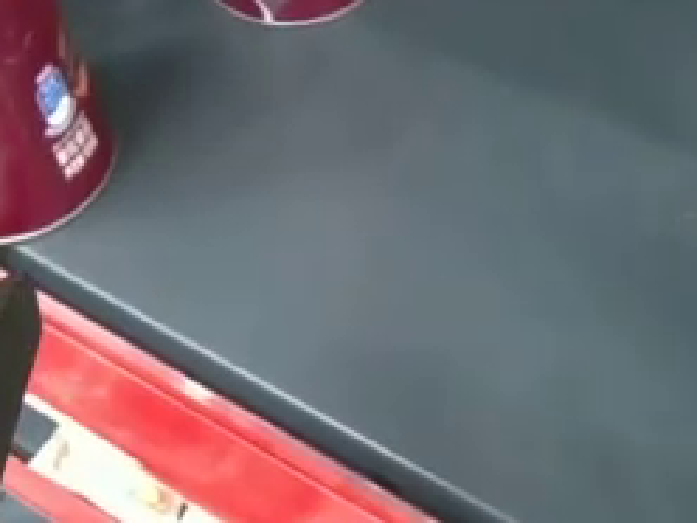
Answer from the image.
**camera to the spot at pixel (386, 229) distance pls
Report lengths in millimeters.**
Approximately 253 millimeters

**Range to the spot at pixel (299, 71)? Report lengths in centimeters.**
Approximately 29.1 centimeters

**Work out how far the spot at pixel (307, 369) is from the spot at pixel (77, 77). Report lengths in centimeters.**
Approximately 10.3 centimeters

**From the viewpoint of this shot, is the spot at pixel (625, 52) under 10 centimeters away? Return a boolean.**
False

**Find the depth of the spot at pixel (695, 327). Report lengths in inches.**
Approximately 9.0 inches

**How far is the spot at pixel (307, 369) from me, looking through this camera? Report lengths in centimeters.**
Approximately 22.9 centimeters

